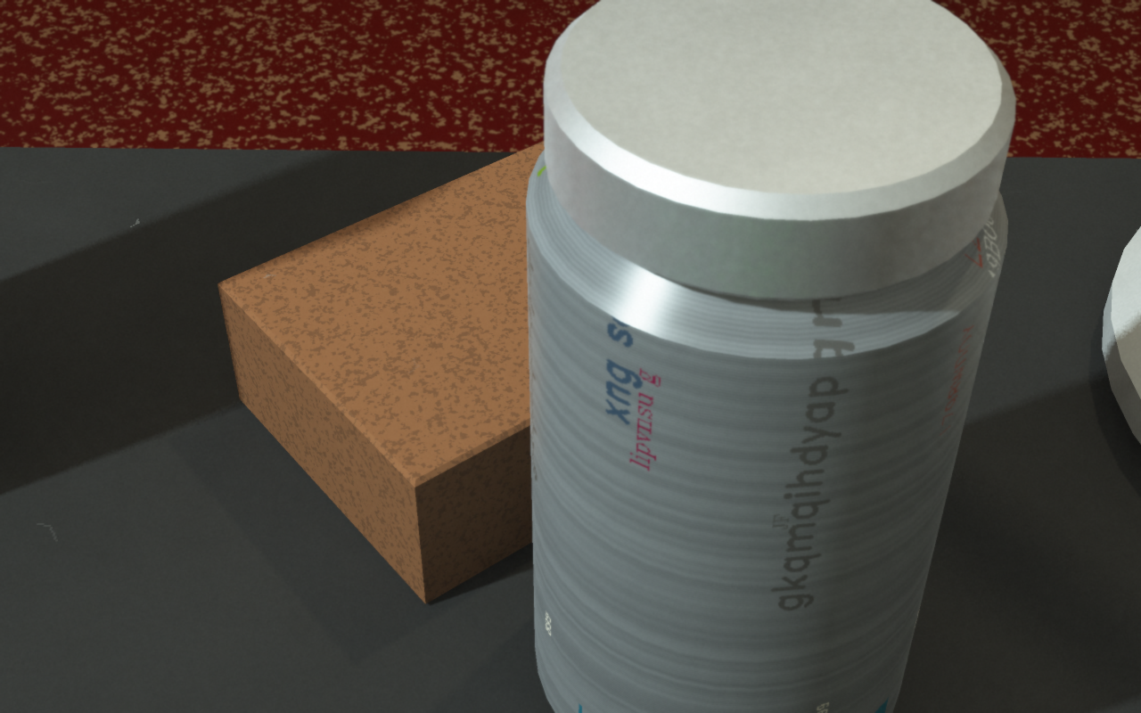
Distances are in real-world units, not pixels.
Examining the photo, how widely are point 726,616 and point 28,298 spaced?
0.197 metres

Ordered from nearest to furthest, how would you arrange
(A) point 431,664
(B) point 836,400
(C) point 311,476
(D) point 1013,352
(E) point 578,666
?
(B) point 836,400 < (E) point 578,666 < (A) point 431,664 < (C) point 311,476 < (D) point 1013,352

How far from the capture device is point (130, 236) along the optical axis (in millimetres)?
356

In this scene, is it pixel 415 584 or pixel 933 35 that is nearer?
pixel 933 35

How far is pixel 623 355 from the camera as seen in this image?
186 millimetres

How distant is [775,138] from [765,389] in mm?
29

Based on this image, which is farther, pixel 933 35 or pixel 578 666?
pixel 578 666

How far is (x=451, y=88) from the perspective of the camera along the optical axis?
1.994 meters

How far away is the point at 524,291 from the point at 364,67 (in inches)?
70.77

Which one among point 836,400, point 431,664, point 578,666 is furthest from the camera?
point 431,664

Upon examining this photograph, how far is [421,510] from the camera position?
26.0 cm

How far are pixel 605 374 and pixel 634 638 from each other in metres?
0.048

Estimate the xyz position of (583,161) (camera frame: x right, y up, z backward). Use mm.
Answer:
(1, 22, -178)

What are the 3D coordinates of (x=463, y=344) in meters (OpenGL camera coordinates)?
(-0.019, 0.002, -0.281)

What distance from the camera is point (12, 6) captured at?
214.7 centimetres

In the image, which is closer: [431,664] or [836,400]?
[836,400]

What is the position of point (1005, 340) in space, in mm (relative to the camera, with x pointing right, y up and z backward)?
(92, 3, -330)

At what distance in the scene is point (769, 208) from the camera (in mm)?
168

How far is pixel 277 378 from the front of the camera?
0.949 ft

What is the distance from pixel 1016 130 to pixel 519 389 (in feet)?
5.808

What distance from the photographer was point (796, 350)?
0.178 meters

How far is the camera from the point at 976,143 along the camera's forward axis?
175 millimetres

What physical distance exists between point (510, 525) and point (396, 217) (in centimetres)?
7.0
